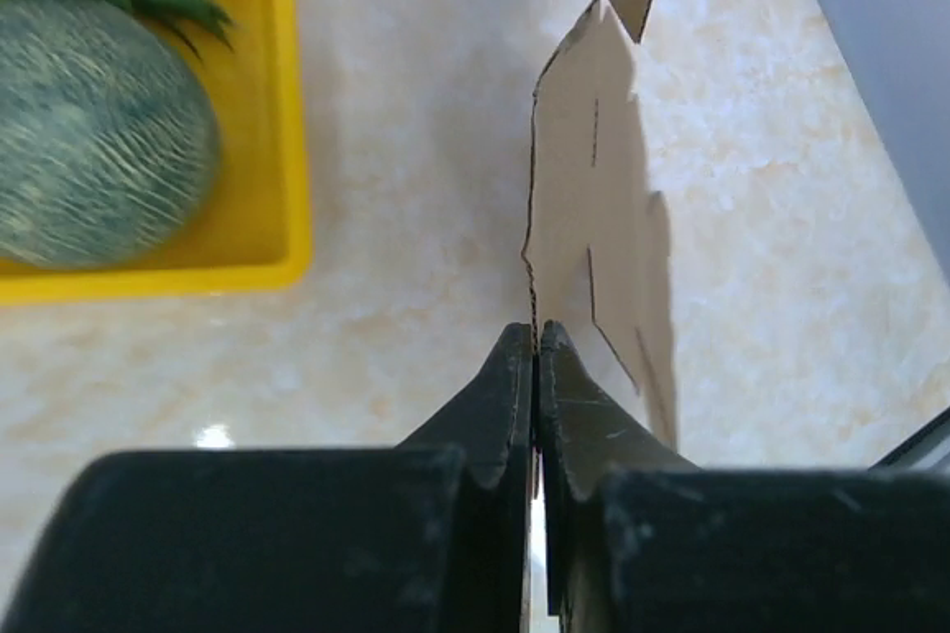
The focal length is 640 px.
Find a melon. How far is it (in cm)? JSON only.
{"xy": [107, 117], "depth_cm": 24.8}
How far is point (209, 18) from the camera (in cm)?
34.2
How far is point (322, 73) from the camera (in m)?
0.408
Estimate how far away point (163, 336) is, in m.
0.343
